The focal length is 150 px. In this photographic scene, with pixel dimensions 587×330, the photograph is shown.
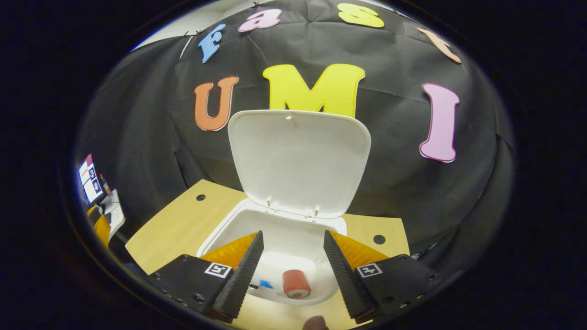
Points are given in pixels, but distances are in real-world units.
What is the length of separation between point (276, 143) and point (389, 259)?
0.178 m

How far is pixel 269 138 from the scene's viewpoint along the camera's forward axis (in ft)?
0.579

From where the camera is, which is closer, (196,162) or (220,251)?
(220,251)

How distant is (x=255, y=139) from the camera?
18.1 cm

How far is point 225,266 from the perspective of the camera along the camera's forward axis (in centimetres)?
6.4

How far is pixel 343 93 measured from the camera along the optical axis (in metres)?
0.363

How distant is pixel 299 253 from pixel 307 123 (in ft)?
1.165

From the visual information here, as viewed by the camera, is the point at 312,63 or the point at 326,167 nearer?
the point at 326,167

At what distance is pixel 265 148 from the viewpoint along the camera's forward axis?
0.187 meters

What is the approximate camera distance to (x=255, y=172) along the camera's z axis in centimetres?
21.9

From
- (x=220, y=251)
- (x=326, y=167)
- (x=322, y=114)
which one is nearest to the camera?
(x=220, y=251)

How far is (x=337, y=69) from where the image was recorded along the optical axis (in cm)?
33.2

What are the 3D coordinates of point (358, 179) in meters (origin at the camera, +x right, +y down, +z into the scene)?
(0.081, 0.014, 0.173)

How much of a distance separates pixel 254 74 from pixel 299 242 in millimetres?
618

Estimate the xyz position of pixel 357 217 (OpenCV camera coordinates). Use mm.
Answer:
(263, 226, 546)

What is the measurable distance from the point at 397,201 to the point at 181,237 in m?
0.862

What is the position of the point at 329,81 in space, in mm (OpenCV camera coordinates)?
(104, -303, 360)

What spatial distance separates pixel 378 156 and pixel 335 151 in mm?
322

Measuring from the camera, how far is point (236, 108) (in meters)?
0.499

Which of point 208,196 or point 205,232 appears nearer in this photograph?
point 205,232

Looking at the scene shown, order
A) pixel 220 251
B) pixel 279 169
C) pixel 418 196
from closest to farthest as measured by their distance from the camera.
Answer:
1. pixel 220 251
2. pixel 279 169
3. pixel 418 196

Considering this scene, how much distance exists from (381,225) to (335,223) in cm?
42.7

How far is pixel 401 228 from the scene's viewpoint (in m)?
0.454
